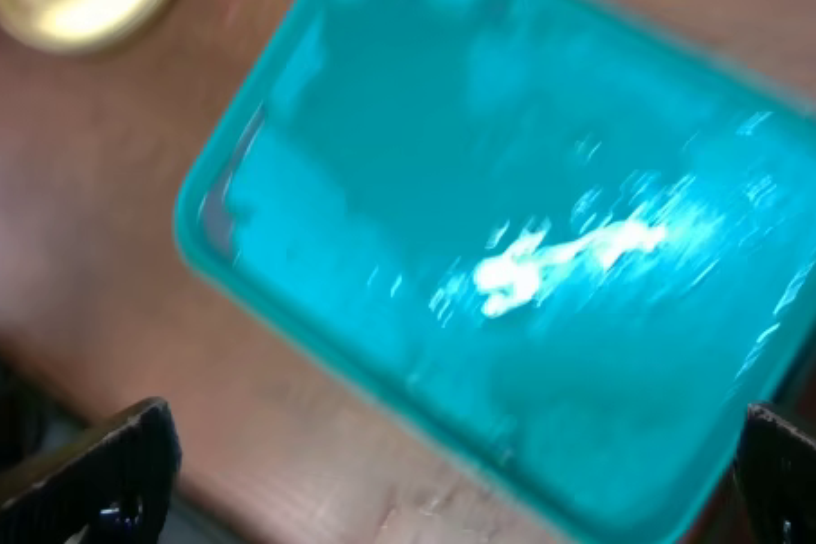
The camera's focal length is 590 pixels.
Compute the distance along the gripper's forward axis from the finger tips to the turquoise tray seen at (541, 222). No need to be exact.
284mm ahead.
how far left-right is the turquoise tray seen at (541, 222) relative to the hand
No need to be exact.
From here, 56mm to the right.
